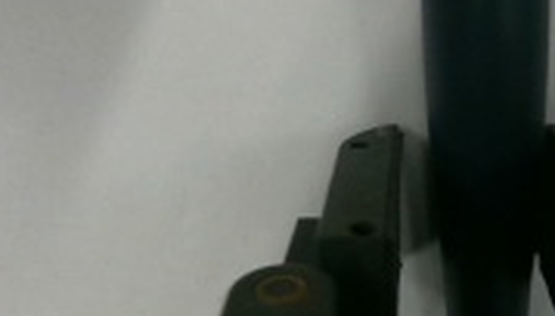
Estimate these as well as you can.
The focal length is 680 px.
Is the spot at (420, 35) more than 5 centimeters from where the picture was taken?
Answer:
Yes
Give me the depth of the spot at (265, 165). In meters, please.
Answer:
0.115 meters
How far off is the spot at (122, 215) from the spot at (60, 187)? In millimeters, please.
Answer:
11 millimeters
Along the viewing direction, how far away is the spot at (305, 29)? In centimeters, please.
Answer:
10.6 centimeters
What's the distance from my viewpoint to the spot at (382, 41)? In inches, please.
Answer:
4.1 inches
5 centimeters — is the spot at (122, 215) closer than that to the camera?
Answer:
No
